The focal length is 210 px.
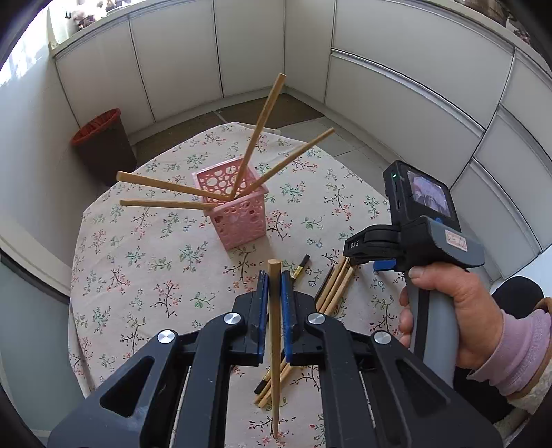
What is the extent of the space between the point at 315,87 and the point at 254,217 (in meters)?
1.02

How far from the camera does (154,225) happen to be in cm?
33.6

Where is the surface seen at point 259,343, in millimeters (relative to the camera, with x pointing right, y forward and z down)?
(-6, 67, 41)

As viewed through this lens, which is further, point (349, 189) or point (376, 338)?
point (349, 189)

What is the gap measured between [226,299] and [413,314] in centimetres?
22.5

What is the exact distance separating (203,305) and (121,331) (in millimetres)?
147

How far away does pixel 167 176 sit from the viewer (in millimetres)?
395

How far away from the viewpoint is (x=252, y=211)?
0.26 m

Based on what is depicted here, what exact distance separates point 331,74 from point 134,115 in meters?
1.01

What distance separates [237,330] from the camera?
7.1 cm

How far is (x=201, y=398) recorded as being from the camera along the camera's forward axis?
0.04 m

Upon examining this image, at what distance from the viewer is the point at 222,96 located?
103.2 cm

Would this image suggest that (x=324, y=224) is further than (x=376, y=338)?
Yes

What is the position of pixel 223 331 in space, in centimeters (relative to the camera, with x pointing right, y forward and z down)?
(-1.9, 6.8, 3.8)

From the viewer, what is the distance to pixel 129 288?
0.883ft

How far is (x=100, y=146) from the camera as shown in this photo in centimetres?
59.9

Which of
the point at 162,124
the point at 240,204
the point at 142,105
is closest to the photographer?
the point at 240,204

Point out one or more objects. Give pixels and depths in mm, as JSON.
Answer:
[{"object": "pink basket", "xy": [238, 214], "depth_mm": 252}, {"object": "wooden chopstick", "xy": [275, 348], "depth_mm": 124}, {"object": "floral tablecloth", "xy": [145, 269], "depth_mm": 290}]
